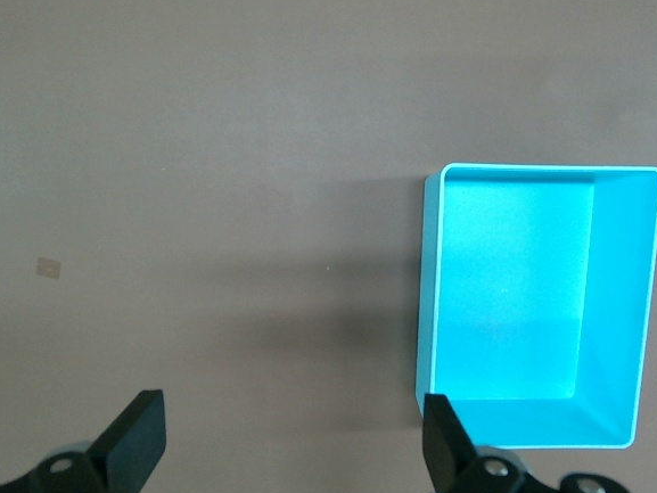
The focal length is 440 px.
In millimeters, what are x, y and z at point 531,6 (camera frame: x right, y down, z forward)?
(248, -295, 534)

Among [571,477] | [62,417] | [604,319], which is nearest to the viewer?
[571,477]

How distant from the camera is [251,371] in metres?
0.583

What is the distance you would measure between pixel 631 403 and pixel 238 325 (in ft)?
1.560

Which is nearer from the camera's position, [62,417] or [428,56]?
[428,56]

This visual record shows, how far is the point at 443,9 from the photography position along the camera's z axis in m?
0.531

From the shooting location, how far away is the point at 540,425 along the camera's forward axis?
21.33 inches

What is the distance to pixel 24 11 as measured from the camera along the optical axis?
0.516m

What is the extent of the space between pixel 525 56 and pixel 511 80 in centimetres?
3.3

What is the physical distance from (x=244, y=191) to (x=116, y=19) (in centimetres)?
25.3

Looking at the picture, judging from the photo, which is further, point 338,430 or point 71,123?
point 338,430

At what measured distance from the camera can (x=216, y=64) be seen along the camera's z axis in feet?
1.741

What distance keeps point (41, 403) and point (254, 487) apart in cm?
30.6

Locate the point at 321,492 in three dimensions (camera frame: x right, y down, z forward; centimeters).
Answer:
(-1.0, 34.1, 60.9)

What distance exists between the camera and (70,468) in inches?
4.14

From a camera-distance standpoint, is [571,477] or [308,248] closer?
[571,477]

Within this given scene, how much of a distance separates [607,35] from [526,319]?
37.1 centimetres

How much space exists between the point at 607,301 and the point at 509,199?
6.76 inches

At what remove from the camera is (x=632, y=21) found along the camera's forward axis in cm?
54.0

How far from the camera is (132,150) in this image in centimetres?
54.1

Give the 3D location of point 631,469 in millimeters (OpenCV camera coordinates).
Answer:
(427, 315, 618)

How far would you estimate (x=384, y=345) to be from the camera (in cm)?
58.4

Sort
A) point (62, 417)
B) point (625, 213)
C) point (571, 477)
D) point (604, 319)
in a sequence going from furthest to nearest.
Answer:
point (62, 417) → point (604, 319) → point (625, 213) → point (571, 477)
